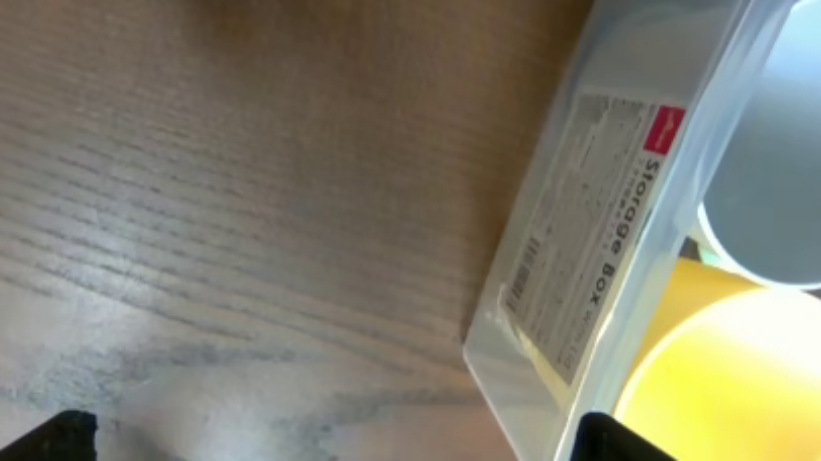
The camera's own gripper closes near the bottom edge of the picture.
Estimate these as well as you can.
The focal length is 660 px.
fingertips to the container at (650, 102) ... 0.089 m right; 0.021 m up; 0.103 m forward
the yellow cup left/right from fingers ... 0.130 m right
depth reading for the yellow cup ... 0.204 m
